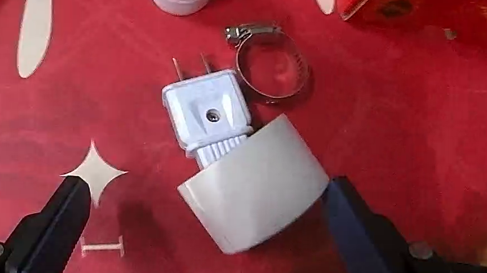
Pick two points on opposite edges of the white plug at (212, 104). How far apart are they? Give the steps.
Actual span ~ 3.1 cm
Opposite edges: (171, 121), (242, 93)
Span in pixels = sqrt((242 - 171)**2 + (121 - 93)**2) = 76 px
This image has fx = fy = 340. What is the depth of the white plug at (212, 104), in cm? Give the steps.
Depth = focal length * actual span / span in pixels = 340 * 3.1 / 76 = 13.9 cm
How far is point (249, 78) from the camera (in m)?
0.162
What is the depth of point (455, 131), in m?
0.171
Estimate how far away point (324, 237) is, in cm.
14.2
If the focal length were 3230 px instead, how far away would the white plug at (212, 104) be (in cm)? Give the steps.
Depth = focal length * actual span / span in pixels = 3230 * 3.1 / 76 = 131.8 cm
